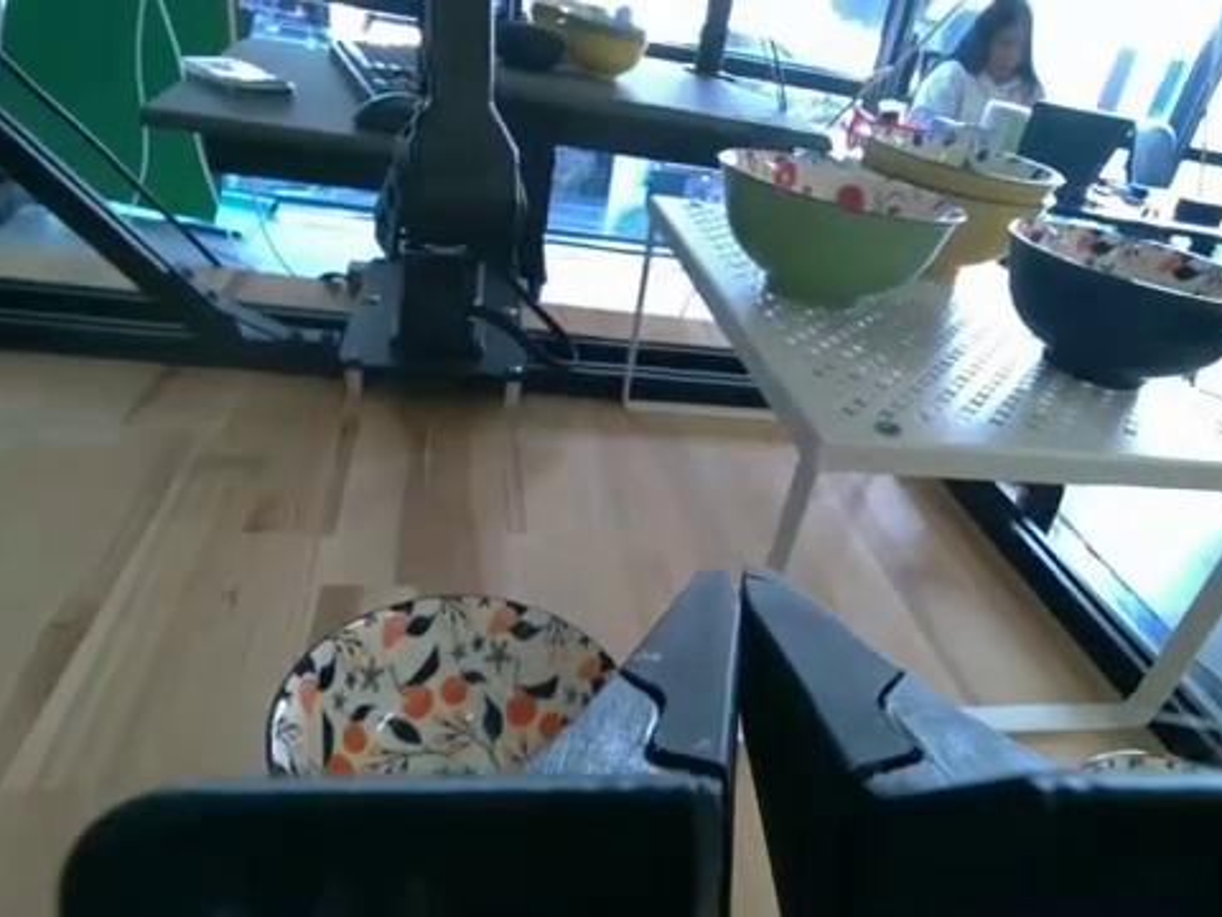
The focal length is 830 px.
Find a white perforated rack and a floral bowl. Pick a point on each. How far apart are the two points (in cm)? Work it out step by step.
White perforated rack: at (907, 380), depth: about 34.0 cm
Floral bowl: at (843, 230), depth: about 35.6 cm
Gap in the image plane: about 7.0 cm
Depth gap = 35.6 - 34.0 = 1.6 cm
Total distance = sqrt(gap in the image plane^2 + depth gap^2) = sqrt(7.0^2 + 1.6^2) = 7.2 cm
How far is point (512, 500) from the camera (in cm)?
48.8
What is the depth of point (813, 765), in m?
0.070
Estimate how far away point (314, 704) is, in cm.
28.2
